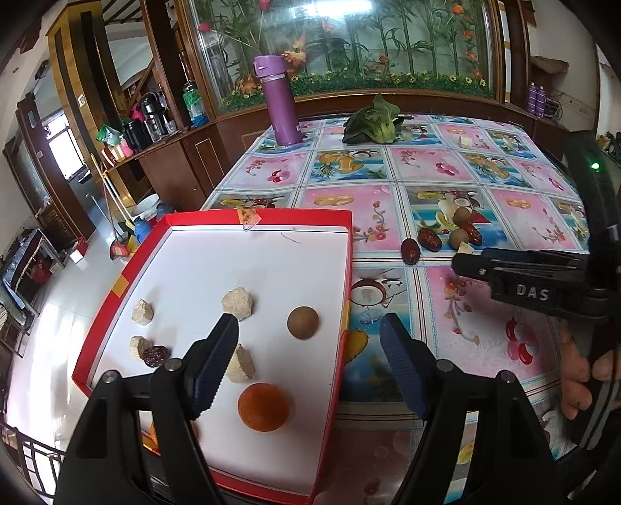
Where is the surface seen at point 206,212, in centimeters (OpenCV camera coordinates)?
(-13.1, -5.6, 28.5)

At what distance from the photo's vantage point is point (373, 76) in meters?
1.014

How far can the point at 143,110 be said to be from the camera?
1.175 metres

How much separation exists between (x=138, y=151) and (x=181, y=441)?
5.809 ft

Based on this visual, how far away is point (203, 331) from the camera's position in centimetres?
19.5

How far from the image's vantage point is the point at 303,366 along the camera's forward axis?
0.542ft

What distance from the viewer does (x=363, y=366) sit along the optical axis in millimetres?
163

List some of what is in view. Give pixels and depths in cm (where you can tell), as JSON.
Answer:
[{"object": "dark date", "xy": [154, 356], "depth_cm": 16.5}, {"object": "leafy green vegetable", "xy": [373, 124], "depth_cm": 40.4}, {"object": "purple flask", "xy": [281, 101], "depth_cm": 43.6}, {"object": "brown round fruit", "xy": [303, 323], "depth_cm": 17.5}, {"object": "red-rimmed white tray", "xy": [346, 272]}]

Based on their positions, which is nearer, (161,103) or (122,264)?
(161,103)

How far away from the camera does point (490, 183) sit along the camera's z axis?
290mm

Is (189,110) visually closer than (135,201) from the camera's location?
Yes

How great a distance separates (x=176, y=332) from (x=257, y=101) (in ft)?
4.509

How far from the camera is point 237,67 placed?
1.039 m

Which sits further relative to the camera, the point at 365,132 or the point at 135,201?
the point at 135,201

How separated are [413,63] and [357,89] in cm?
38.8

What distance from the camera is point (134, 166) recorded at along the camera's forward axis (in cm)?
153.4

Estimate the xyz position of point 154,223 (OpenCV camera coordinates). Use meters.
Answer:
(-1.112, -0.238, 1.459)

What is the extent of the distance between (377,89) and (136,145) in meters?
1.546
